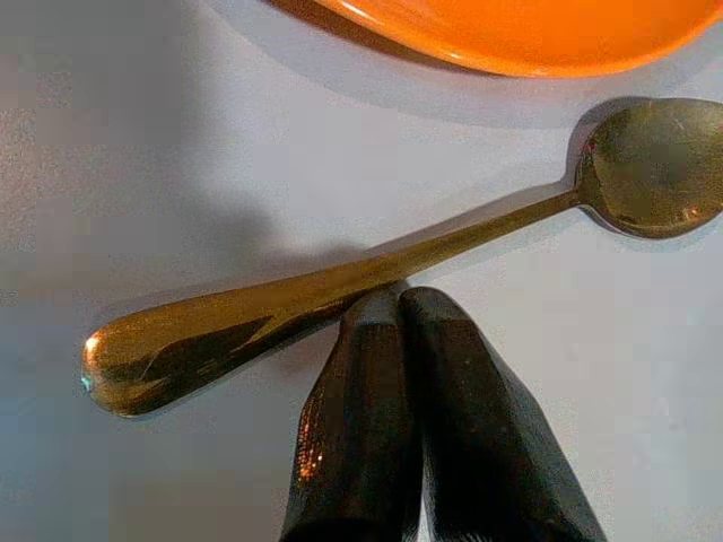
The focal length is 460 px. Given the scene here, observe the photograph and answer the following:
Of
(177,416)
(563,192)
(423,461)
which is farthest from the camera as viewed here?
(563,192)

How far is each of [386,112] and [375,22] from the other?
0.018 meters

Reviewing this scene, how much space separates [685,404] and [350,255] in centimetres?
9.9

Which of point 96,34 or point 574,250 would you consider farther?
point 574,250

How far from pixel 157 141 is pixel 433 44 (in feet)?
0.195

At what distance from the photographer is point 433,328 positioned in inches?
3.04

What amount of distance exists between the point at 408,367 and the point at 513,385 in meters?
0.016

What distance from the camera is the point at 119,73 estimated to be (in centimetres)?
8.8

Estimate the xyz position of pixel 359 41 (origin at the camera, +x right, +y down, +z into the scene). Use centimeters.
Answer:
(0.0, -5.1, 10.3)

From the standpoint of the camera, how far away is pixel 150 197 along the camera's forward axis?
8.9 centimetres

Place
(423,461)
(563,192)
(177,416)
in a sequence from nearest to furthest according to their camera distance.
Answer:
(423,461), (177,416), (563,192)

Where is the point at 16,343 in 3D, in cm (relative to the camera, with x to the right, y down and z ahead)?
(-6.2, 1.4, 8.1)

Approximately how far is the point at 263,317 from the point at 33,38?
0.067 m

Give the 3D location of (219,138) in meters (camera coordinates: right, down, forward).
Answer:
(-0.029, -0.026, 0.093)

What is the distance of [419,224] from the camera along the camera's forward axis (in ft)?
0.342

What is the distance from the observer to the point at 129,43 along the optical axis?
8.9 centimetres

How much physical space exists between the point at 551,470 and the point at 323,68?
86 millimetres

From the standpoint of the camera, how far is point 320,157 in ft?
0.323

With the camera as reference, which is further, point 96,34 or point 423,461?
point 96,34

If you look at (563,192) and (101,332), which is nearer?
(101,332)

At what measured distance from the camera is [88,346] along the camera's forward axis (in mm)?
83

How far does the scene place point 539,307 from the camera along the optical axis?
0.112m

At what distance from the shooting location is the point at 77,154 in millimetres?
86
